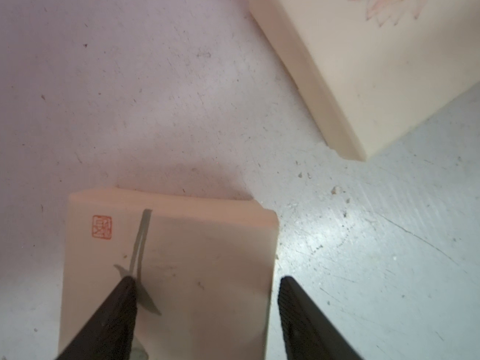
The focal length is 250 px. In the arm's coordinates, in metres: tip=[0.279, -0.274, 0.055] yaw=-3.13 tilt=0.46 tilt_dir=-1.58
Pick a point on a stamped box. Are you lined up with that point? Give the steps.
Stamped box: at (197, 237)
Going straight down, the gripper lands at: (207, 287)
Offset right in the picture ≈ -0.004 m
Offset up in the picture ≈ 0.018 m
Picture right, in the arm's axes = (cos(yaw), sin(yaw)) = (cos(-3.13), sin(-3.13)) = (-1.000, -0.012)
Picture up, in the arm's axes = (-sin(yaw), cos(yaw)) = (0.012, -1.000)
Move = offset right · picture right + offset up · picture up = -0.004 · (-1.000, -0.012) + 0.018 · (0.012, -1.000) = (0.004, -0.018) m
Goal = tip + move = (0.279, -0.274) + (0.004, -0.018) = (0.283, -0.292) m
Distance to move = √(0.004² + (-0.018)²) = 0.018 m
Lined up (within 0.02 m)? 0.018 < 0.02, so yes
